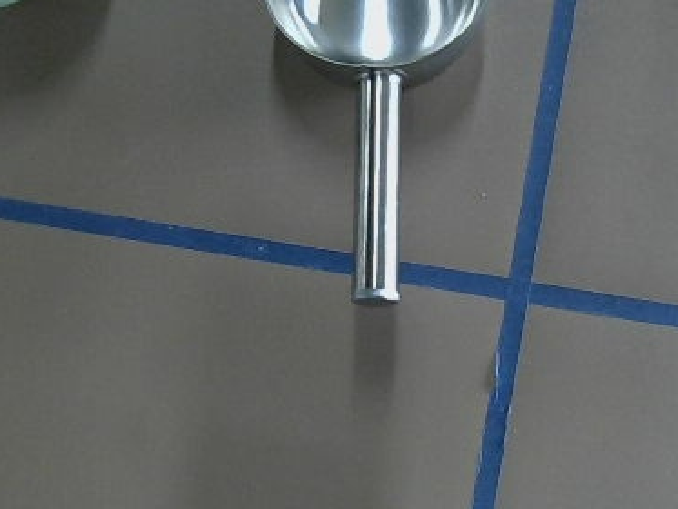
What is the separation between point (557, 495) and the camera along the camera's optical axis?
35.6 cm

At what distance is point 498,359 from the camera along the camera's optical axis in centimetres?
36.8

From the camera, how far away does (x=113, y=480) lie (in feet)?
1.264

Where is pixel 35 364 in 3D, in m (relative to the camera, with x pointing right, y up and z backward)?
(-0.137, -0.050, -0.397)

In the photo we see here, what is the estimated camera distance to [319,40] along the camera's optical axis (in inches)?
14.54

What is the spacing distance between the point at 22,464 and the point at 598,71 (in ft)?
1.035

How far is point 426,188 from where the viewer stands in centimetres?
38.2

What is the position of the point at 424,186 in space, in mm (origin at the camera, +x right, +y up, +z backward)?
(39, 31, -382)

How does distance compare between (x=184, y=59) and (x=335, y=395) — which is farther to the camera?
(x=184, y=59)

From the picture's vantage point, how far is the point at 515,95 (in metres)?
0.382

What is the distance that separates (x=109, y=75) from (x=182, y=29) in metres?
0.040

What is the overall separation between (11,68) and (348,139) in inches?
6.40

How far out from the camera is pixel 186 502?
37.9 centimetres

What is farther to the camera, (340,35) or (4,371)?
(4,371)

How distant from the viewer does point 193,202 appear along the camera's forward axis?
397mm

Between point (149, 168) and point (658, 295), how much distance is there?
239 mm

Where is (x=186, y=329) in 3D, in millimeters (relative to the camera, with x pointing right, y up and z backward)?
(-68, -34, -389)

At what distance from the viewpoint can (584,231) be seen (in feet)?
1.212

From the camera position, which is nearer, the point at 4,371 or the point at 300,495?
the point at 300,495

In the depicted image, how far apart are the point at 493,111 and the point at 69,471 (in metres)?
0.251

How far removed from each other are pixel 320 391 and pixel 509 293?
0.313ft
